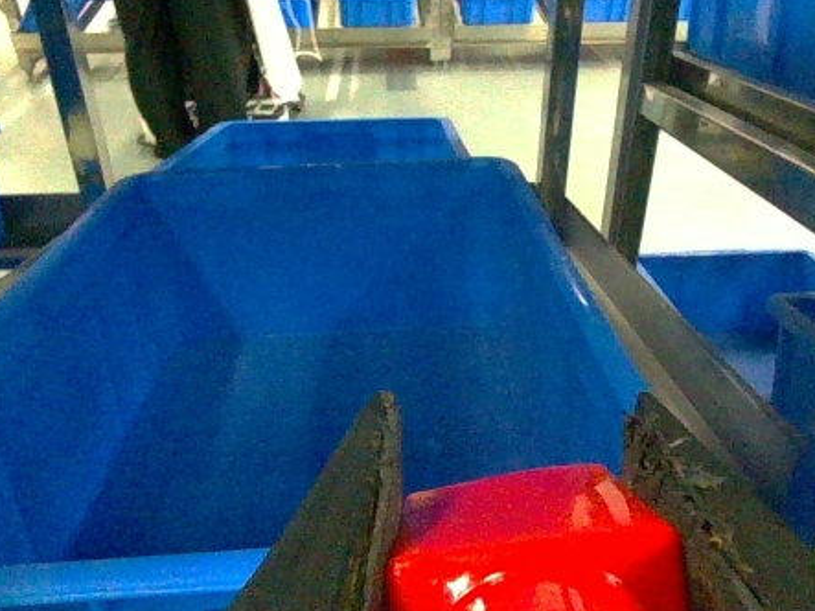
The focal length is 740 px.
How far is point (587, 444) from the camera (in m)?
0.378
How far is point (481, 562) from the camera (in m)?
0.074
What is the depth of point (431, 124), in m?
1.103
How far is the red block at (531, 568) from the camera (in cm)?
7.8
